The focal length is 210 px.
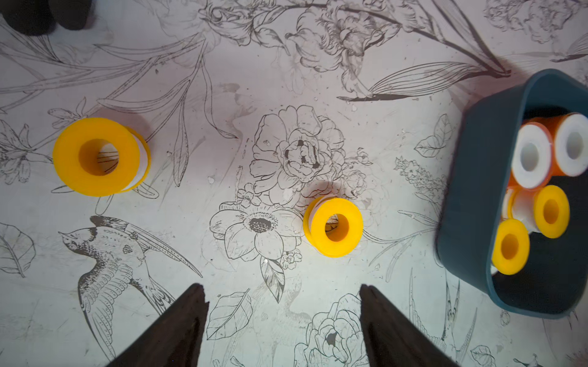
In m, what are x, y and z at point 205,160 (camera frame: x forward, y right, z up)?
(0.205, -0.078, 0.018)

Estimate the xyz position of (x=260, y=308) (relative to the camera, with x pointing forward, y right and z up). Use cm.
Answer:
(22.1, -2.6, -12.9)

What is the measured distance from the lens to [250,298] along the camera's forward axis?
21.9 cm

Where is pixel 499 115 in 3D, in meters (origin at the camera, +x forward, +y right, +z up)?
(0.226, 0.236, 0.066)

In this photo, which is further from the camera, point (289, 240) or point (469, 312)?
point (469, 312)

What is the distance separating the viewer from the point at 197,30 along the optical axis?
20.0cm

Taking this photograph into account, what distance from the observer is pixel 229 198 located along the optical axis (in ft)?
0.693

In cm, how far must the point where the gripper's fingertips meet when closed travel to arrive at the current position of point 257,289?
14.1

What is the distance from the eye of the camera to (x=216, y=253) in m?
0.210

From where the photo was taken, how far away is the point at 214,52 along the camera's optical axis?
0.669 ft

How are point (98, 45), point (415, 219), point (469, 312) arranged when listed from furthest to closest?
point (469, 312) > point (415, 219) > point (98, 45)

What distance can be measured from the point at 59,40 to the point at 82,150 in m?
0.097

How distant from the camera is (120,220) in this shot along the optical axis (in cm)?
19.0

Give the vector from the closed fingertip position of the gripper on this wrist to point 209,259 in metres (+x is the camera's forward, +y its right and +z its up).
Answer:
(0.113, -0.076, -0.025)

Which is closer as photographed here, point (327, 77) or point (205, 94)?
point (205, 94)

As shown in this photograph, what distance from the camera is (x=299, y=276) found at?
230 millimetres

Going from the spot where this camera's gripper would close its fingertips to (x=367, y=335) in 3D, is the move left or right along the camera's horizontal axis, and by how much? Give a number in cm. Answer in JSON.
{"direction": "right", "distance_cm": 3.6}

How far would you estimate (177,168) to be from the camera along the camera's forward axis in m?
0.200

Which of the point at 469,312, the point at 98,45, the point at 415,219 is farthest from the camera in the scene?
the point at 469,312

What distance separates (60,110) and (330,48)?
263 mm

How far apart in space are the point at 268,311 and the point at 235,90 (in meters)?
0.221

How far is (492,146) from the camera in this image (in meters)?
0.225

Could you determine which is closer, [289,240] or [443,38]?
[289,240]

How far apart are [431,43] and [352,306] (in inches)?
12.63

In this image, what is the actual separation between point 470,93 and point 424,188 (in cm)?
13.8

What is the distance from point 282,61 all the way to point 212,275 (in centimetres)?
22.0

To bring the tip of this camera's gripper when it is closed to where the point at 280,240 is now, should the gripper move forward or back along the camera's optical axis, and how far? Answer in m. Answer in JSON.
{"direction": "forward", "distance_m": 0.129}
